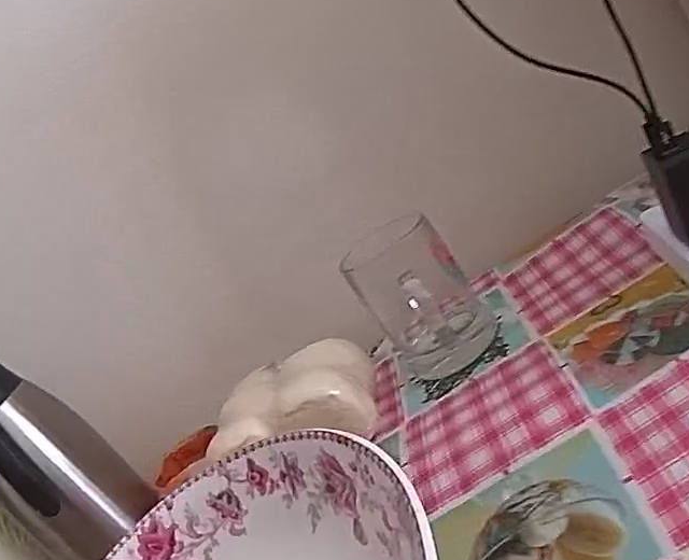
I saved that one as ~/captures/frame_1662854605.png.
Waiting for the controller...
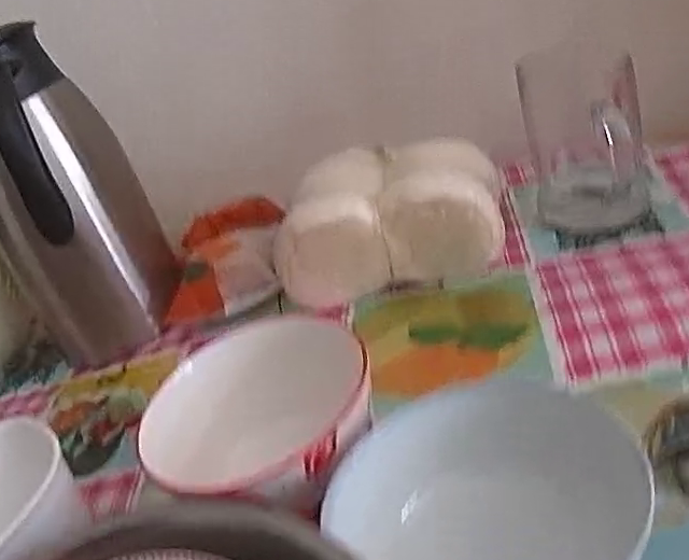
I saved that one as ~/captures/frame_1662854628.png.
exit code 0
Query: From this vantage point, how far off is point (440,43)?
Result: ~56.1 centimetres
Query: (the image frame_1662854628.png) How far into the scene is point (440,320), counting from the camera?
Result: ~39.2 centimetres
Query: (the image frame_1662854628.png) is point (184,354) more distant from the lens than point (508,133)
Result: no
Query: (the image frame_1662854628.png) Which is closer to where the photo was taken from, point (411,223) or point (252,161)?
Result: point (411,223)
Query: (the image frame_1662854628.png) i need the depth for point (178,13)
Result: ~55.8 centimetres
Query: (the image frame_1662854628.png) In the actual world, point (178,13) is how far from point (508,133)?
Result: ~32.1 centimetres
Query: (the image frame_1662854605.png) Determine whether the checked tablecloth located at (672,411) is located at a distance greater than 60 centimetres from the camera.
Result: no
